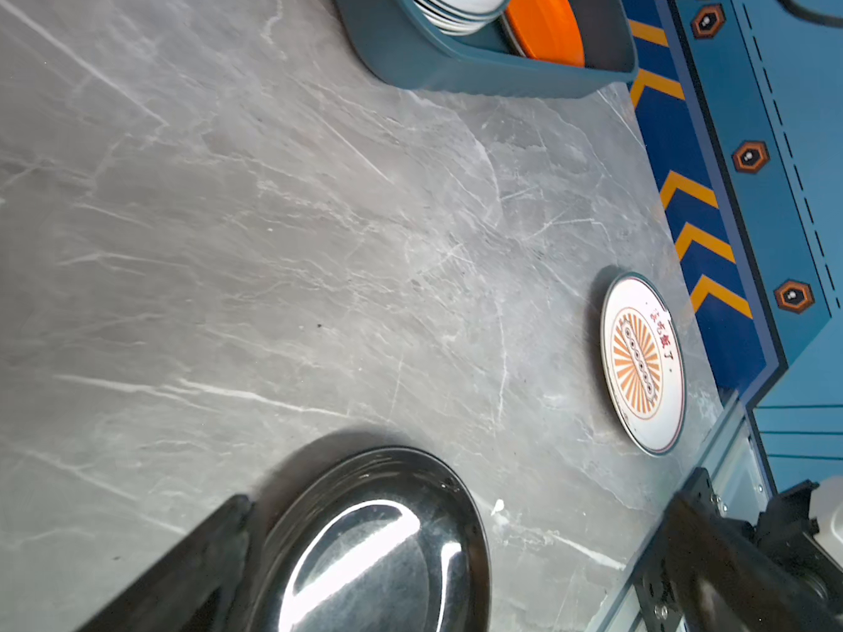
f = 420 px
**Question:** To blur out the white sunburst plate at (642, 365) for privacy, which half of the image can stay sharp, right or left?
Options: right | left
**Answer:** left

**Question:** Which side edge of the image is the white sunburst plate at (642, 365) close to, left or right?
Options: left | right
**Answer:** right

